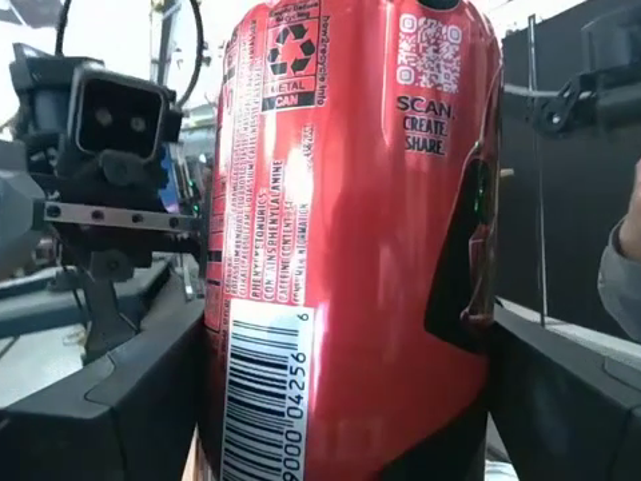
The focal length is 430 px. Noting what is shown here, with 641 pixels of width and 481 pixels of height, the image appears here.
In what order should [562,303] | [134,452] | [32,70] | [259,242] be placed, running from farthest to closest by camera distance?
[562,303], [32,70], [259,242], [134,452]

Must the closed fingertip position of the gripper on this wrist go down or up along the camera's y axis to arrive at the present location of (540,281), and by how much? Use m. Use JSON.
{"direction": "down", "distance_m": 0.234}

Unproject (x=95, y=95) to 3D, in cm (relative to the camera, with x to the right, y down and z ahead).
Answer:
(-12.1, -7.8, 22.6)

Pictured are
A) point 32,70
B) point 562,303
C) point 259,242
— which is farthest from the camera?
point 562,303

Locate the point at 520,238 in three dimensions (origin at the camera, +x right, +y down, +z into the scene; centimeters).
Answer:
(127.0, -1.2, 281.2)

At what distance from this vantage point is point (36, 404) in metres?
0.056

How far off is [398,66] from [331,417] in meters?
0.066

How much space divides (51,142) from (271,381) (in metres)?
0.255

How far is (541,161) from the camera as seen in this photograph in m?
2.458

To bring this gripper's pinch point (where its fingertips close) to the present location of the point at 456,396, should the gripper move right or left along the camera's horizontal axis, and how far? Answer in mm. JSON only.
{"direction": "right", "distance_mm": 21}

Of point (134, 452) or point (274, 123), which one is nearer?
point (134, 452)

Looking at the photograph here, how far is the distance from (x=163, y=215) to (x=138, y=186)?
0.022m

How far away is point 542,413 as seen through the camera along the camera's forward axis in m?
0.078

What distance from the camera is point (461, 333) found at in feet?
0.280

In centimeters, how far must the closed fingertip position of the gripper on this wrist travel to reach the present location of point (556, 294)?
291.5

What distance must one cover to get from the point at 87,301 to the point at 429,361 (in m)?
0.588

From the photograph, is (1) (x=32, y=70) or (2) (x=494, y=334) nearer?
(2) (x=494, y=334)

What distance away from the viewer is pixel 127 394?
0.199 ft

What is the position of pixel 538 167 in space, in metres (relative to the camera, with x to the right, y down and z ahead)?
(1.232, -0.412, 2.497)

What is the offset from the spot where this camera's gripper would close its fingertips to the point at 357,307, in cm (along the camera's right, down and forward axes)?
(0.1, -0.8, -3.0)

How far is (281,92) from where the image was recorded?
8.4 cm

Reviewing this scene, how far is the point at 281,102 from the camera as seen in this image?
84mm

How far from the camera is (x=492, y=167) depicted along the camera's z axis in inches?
3.49

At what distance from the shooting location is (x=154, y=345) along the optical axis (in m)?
0.076

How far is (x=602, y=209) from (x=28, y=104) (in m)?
2.502

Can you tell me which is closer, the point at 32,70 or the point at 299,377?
the point at 299,377

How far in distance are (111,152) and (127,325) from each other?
41.5cm
